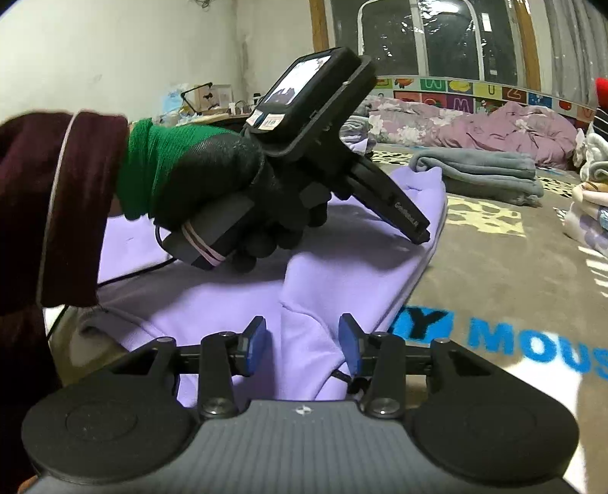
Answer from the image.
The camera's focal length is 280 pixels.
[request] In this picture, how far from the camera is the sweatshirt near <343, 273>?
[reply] Approx. 186 millimeters.
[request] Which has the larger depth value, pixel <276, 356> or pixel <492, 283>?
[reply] Pixel <492, 283>.
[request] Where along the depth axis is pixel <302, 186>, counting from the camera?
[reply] Approx. 189 millimeters.
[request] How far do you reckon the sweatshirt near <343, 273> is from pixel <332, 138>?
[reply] Approx. 88 millimeters.
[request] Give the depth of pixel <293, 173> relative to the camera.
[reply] Approx. 179 millimeters.
